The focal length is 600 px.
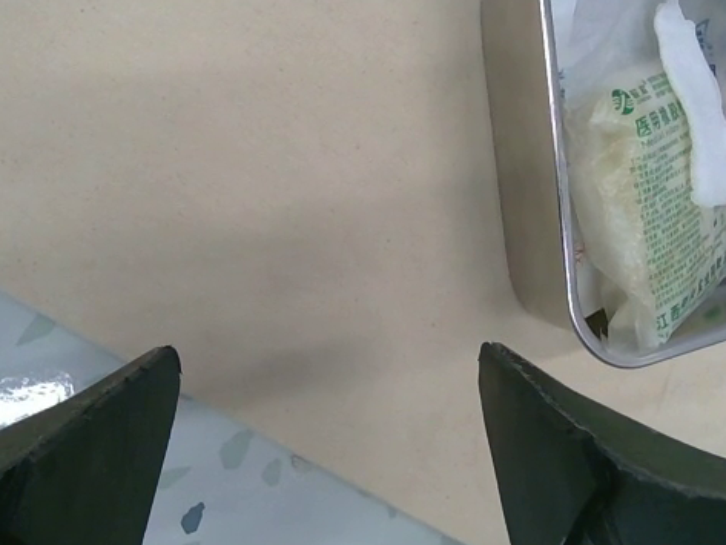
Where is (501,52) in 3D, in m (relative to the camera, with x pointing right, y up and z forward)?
(0.047, 0.075, 0.202)

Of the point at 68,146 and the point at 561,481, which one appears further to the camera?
the point at 68,146

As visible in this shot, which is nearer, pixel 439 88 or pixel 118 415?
pixel 118 415

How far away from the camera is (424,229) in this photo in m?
0.22

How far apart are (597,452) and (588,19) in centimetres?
15.1

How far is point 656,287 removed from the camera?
189 mm

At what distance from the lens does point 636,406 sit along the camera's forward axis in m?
0.26

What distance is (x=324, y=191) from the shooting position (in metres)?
0.20

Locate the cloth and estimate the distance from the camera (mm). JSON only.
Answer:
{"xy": [705, 111], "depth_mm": 200}

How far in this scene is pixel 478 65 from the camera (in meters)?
0.22

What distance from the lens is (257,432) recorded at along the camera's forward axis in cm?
20.6

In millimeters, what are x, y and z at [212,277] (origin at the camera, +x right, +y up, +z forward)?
(-49, -1, 195)

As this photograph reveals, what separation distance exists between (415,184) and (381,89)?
3.5 cm

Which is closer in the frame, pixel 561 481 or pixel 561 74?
pixel 561 481

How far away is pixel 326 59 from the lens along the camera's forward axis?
0.20 metres

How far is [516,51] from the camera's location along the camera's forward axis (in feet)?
0.62

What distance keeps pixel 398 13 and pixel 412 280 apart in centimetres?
9.4

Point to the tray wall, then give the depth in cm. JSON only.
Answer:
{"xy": [514, 188], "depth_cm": 21.2}

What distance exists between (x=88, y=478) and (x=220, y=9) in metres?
0.15

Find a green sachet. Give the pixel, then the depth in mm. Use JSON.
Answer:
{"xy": [645, 203], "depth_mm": 182}
